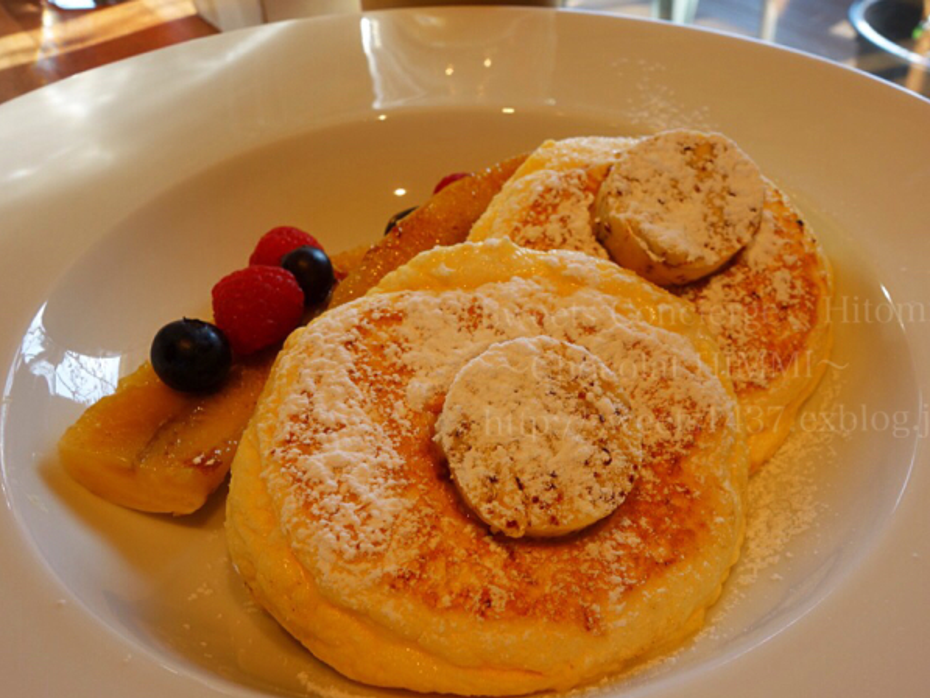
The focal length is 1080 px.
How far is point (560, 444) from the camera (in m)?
0.212
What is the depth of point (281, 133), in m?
0.315
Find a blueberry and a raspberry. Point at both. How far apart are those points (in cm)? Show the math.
Blueberry: at (190, 356), depth ≈ 25.4 cm
Raspberry: at (257, 307), depth ≈ 27.0 cm
Gap in the image plane ≈ 1.7 cm
Depth gap = 27.0 − 25.4 = 1.6 cm
Distance = √(gap in the image plane² + depth gap²) = √(1.7² + 1.6²) = 2.3 cm
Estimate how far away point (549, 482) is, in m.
0.208
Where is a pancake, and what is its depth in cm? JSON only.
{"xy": [415, 530], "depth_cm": 20.7}
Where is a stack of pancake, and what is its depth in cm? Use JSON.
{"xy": [508, 418], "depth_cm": 21.2}
